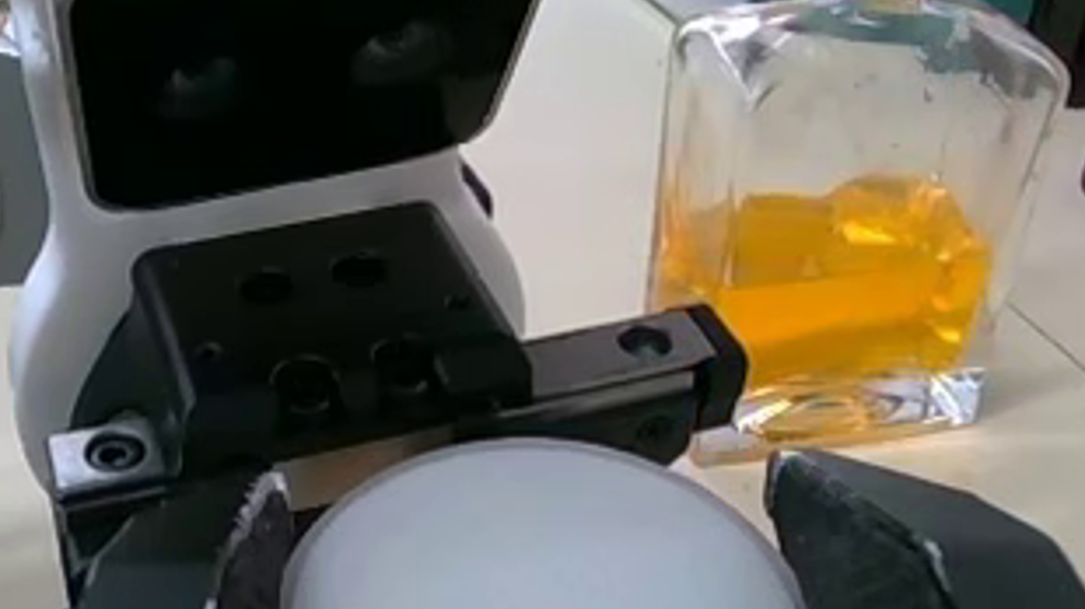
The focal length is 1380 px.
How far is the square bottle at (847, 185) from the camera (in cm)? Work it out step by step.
Actual size ≈ 9.8 cm
Endpoints: (668, 132), (1017, 235)
Size in pixels = √((1017 - 668)² + (235 - 132)²) = 364 px
Depth = focal length · actual size / size in pixels = 1380 · 9.8 / 364 = 37.2 cm
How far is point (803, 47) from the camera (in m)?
0.347
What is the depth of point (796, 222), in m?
0.360
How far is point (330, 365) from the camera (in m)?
0.133
